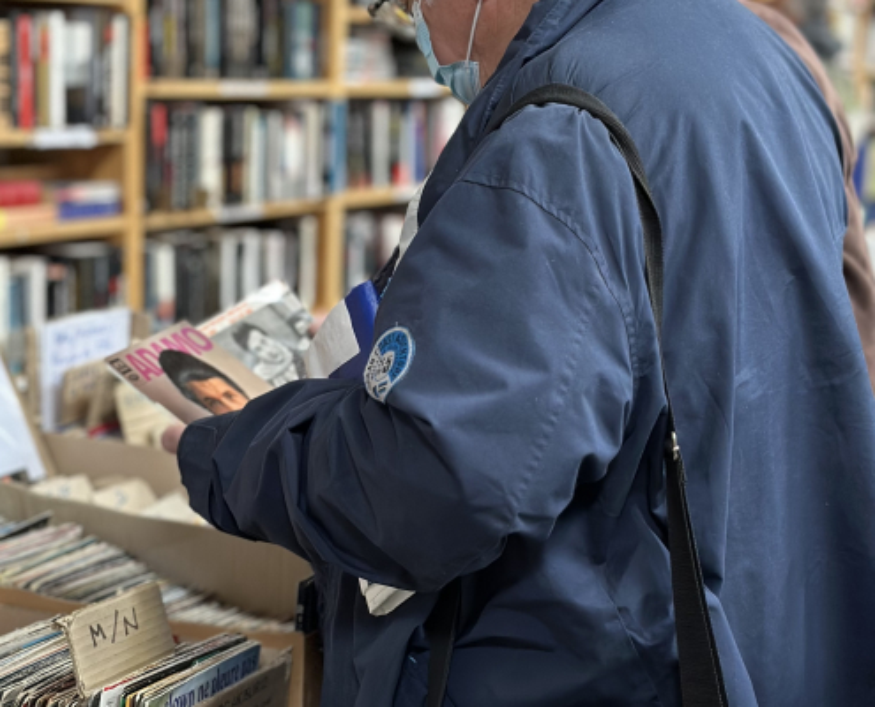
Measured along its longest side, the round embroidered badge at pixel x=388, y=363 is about 0.2 feet.
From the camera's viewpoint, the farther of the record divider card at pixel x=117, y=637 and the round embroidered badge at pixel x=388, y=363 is the record divider card.
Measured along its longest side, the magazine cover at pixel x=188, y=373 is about 0.7 feet.
